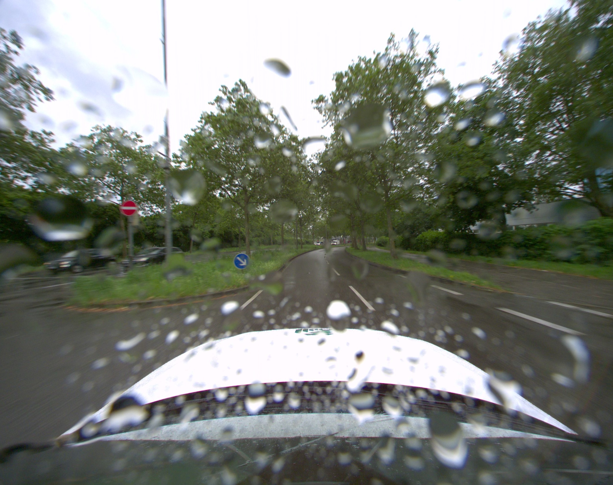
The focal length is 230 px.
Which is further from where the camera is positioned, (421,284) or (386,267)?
(386,267)

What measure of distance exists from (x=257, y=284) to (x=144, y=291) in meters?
3.40

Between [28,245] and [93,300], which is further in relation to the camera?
[28,245]

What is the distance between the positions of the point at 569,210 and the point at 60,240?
53.6m

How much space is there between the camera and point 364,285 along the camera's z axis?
8.10 metres

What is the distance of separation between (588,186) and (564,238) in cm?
778

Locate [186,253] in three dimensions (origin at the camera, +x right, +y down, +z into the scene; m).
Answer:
(-4.39, 0.42, 8.09)

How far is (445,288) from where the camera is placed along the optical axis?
7680 millimetres

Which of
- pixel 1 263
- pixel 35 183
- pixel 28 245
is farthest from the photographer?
pixel 28 245

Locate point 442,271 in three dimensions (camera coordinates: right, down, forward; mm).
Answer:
(5727, 1321, 9991)

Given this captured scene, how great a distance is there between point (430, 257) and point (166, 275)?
1919 centimetres

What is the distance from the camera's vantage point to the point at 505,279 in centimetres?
897

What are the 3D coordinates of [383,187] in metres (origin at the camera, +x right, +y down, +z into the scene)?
(5.28, -3.84, 16.59)

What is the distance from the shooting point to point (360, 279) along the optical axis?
9414 millimetres

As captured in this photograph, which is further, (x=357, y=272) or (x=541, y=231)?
(x=541, y=231)

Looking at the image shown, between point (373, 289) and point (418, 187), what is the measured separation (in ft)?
38.9

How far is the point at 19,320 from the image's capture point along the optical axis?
512 centimetres

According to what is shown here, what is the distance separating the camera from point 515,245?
643 inches

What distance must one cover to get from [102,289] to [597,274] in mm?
17271

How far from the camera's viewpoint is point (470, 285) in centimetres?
831

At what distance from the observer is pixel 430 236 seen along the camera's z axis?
3101 centimetres

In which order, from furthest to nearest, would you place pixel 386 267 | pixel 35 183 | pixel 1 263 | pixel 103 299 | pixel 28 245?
1. pixel 28 245
2. pixel 1 263
3. pixel 35 183
4. pixel 386 267
5. pixel 103 299

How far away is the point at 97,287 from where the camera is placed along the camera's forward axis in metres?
6.80
